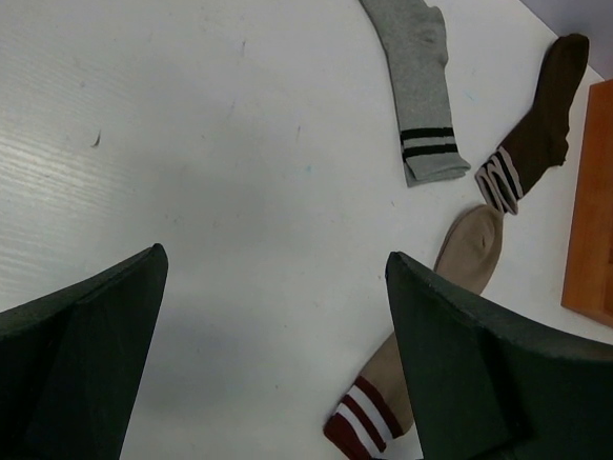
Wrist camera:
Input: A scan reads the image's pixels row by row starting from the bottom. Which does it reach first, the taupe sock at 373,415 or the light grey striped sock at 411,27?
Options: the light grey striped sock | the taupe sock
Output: the taupe sock
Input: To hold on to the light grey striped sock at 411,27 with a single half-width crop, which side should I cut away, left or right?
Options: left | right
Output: left
